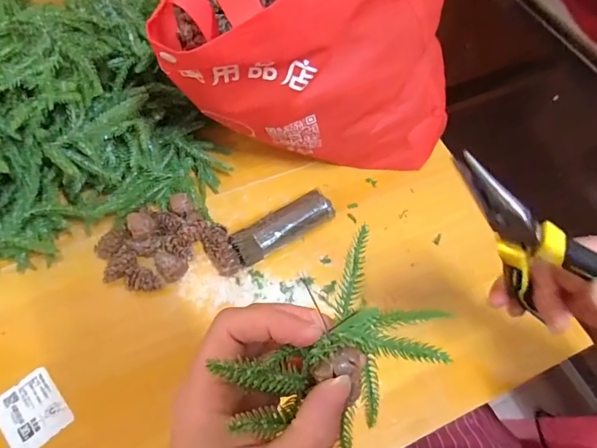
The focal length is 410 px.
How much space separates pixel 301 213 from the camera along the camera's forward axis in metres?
0.419

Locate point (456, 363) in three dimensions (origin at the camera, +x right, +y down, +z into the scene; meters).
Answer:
(0.153, 0.135, 0.397)

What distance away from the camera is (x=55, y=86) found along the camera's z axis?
1.181 feet

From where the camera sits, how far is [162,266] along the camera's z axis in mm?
392

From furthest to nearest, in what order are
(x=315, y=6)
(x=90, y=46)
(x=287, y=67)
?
(x=90, y=46) > (x=287, y=67) > (x=315, y=6)

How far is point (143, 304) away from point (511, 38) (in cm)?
66.1

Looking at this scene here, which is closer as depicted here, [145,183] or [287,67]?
[287,67]

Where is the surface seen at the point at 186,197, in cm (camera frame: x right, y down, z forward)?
(-11.4, -2.7, 41.8)

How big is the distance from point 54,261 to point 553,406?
0.893 m

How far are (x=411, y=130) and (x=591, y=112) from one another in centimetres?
29.4

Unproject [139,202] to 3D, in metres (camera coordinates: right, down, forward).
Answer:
(-0.162, -0.022, 0.418)

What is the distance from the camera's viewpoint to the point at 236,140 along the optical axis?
19.50 inches

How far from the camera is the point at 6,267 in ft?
1.334

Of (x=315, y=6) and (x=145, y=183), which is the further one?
(x=145, y=183)

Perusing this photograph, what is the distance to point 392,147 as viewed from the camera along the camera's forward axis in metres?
0.468

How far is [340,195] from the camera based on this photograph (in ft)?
1.532

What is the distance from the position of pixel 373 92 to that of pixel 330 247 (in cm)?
16.7

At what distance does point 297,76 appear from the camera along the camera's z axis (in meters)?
0.334

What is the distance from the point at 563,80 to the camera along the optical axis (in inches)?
23.13

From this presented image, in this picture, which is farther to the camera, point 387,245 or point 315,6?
point 387,245

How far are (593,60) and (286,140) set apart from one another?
0.439 meters

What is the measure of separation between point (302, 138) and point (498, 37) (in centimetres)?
46.8

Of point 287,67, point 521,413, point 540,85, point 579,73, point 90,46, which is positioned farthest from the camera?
point 521,413
